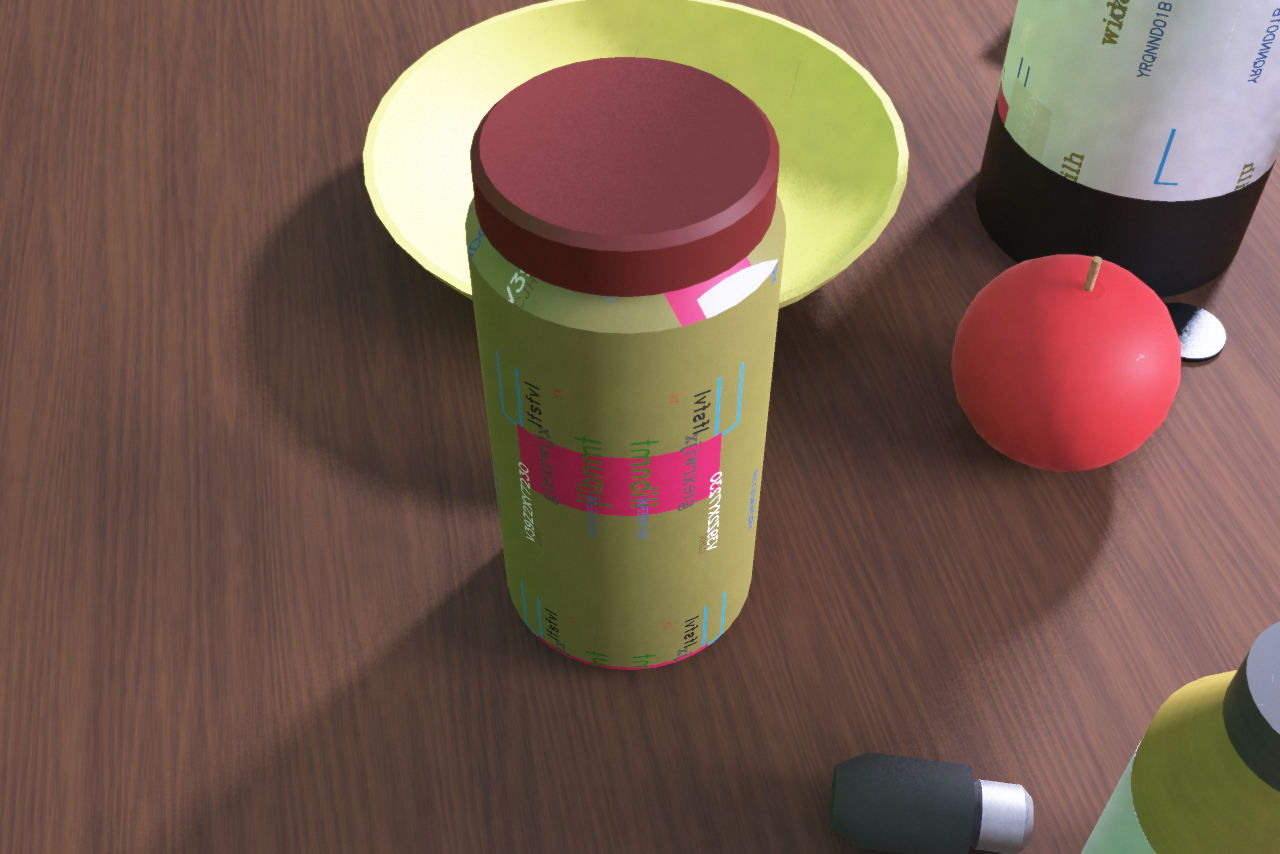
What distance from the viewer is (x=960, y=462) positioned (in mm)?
404

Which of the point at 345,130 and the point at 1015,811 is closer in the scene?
the point at 1015,811

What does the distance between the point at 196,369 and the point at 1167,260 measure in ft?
0.987

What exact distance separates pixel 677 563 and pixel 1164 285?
0.214 m

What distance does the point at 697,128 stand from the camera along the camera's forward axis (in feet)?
0.895

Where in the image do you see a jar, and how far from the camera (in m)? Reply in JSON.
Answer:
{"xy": [626, 349], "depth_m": 0.267}

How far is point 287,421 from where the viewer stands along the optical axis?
41.5cm

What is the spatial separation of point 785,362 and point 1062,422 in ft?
0.306

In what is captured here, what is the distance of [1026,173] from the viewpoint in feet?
1.440

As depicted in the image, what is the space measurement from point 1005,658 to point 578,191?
0.584 feet

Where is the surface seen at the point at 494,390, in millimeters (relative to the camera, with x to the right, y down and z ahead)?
(-31, -8, 299)

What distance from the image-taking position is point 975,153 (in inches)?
19.66

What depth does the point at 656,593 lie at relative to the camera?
32.8 cm

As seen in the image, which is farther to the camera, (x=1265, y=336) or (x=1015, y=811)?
(x=1265, y=336)

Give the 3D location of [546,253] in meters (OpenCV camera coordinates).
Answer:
(-0.017, -0.032, 0.257)

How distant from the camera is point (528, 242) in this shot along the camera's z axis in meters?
0.258

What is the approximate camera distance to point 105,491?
1.304ft

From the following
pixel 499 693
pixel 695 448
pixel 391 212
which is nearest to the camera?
pixel 695 448
